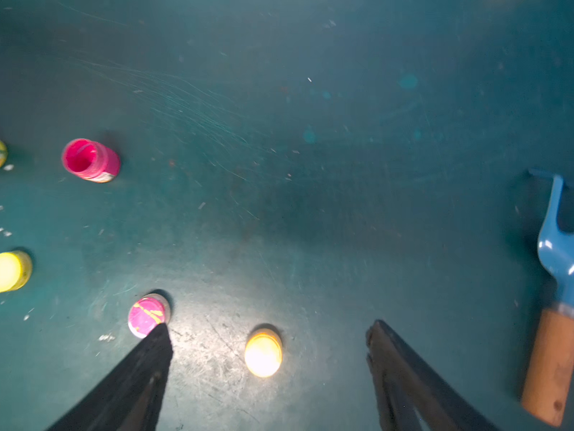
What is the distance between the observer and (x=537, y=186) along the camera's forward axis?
26.2cm

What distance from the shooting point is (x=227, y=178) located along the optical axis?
0.786 feet

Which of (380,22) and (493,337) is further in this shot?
(380,22)

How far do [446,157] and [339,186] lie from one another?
0.371 ft

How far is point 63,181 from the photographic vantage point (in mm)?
225

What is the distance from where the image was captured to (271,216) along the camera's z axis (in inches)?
9.46

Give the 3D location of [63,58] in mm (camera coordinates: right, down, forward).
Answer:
(-247, -160, 235)

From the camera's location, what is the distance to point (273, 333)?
228 mm

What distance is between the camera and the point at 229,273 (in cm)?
23.2

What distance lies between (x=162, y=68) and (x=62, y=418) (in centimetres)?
28.2

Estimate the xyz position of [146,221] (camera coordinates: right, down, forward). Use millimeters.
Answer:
(-140, 5, 229)

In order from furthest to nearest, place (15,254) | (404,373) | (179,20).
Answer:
(179,20)
(15,254)
(404,373)

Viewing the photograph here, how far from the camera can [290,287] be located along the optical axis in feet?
0.775

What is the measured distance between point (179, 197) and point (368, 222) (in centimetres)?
19.0

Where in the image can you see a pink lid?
[147,315]

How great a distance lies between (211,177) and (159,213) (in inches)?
2.43

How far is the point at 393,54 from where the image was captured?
265 millimetres

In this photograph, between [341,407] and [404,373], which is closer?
[404,373]
